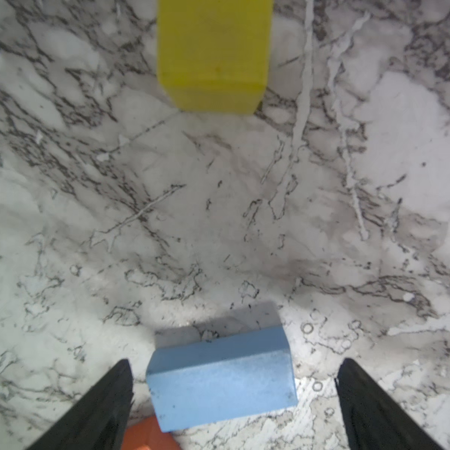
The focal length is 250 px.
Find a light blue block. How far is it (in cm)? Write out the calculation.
Position in the image: (219, 383)
Edges: (150, 392), (292, 364)
Size in the image = √((292 − 150)² + (392 − 364)²) = 145 px
Real size ≈ 6.0 cm
Depth = focal length × real size ÷ size in the image = 250 × 6.0 ÷ 145 = 10.3 cm
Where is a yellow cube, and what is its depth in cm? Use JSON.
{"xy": [213, 51], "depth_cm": 6.6}
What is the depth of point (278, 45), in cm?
9.3
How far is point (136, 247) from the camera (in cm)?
10.7
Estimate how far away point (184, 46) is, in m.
0.066
